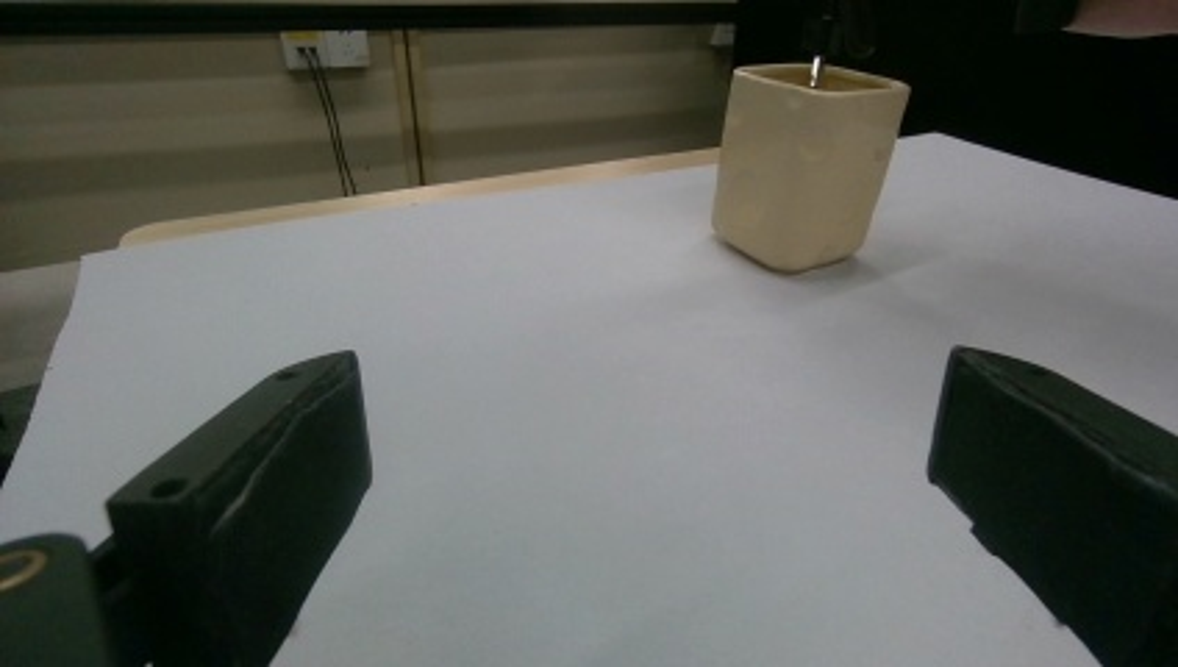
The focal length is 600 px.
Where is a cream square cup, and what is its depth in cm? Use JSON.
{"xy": [807, 145], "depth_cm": 32.2}
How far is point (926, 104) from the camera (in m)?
0.990
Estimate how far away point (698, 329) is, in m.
0.313
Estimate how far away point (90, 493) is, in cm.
20.7
